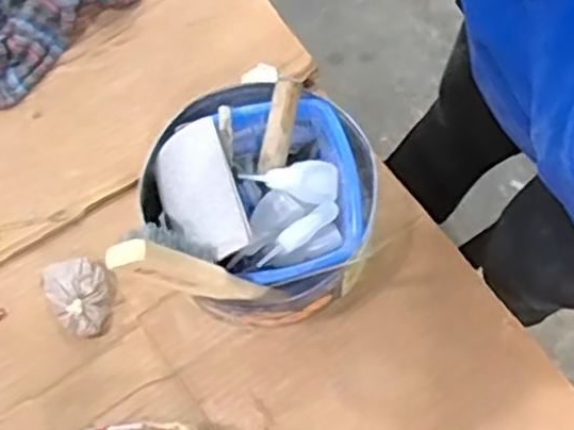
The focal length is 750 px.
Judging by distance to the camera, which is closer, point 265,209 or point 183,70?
point 265,209

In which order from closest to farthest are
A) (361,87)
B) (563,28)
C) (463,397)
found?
(563,28)
(463,397)
(361,87)

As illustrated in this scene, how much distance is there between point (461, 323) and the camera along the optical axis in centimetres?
63.4

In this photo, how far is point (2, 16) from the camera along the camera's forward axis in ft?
2.365

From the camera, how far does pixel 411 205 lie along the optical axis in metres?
0.670

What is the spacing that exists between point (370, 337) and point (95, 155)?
29.6 cm

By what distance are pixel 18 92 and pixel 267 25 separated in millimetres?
246

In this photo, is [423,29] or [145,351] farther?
[423,29]

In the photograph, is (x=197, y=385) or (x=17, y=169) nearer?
(x=197, y=385)

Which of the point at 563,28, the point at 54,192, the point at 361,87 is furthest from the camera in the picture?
the point at 361,87

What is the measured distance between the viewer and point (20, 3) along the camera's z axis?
0.720 m

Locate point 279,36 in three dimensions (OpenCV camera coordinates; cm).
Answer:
(-0.7, -16.8, 71.0)

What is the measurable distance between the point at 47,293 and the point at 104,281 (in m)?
0.048

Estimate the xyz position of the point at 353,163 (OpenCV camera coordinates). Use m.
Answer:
(0.054, -0.042, 0.612)

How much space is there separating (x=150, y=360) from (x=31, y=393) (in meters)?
0.101

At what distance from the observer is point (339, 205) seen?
613 millimetres

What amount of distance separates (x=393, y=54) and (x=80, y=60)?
2.818ft

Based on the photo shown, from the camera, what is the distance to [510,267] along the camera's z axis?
76.8 cm

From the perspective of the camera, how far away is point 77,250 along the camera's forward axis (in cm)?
67.2

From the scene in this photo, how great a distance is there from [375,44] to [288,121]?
937 millimetres

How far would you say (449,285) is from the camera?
2.111 feet

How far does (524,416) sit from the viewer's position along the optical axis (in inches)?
23.83

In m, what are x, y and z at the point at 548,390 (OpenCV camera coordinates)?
(0.214, 0.143, 0.609)
